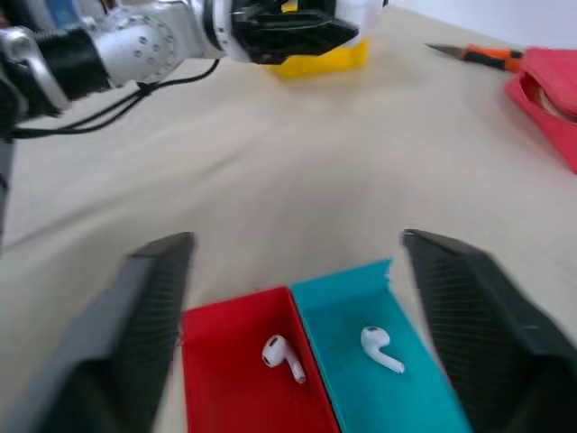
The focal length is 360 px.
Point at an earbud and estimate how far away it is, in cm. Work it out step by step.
Location: (277, 351)
Edges: (267, 342), (305, 381)
Span in pixels = √((305 − 267)² + (381 − 342)²) = 54 px
Physical span ≈ 3.3 cm
Distance = focal length × physical span ÷ span in pixels = 360 × 3.3 ÷ 54 = 22.0 cm
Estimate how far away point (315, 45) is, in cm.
25.8
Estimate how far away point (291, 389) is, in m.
0.22
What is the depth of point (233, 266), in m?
0.30
